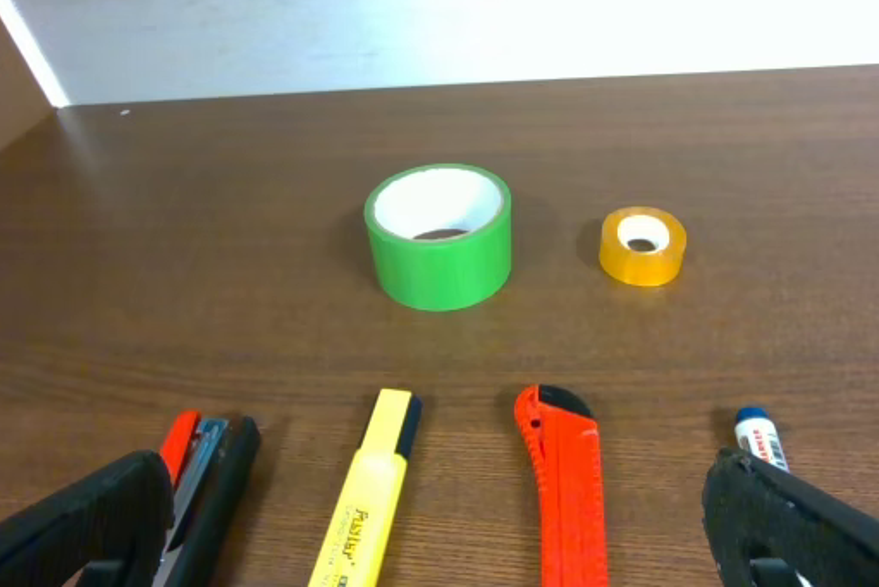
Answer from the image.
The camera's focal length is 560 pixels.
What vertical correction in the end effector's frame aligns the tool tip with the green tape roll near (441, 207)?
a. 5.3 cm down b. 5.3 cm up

a

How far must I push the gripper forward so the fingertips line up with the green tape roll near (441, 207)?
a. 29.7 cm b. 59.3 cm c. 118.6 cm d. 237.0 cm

a

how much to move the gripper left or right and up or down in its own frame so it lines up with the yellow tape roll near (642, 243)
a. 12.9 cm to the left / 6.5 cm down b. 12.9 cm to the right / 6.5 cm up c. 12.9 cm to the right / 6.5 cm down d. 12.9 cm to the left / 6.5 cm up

c

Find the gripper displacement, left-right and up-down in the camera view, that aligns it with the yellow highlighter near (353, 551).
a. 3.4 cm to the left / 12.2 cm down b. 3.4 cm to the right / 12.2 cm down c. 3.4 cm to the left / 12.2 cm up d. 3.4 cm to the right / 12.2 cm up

a

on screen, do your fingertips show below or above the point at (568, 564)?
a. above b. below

a

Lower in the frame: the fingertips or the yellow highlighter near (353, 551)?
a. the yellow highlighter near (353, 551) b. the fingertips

a

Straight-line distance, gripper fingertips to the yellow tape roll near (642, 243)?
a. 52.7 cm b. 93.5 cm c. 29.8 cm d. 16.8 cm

c

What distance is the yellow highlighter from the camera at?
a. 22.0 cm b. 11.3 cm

a

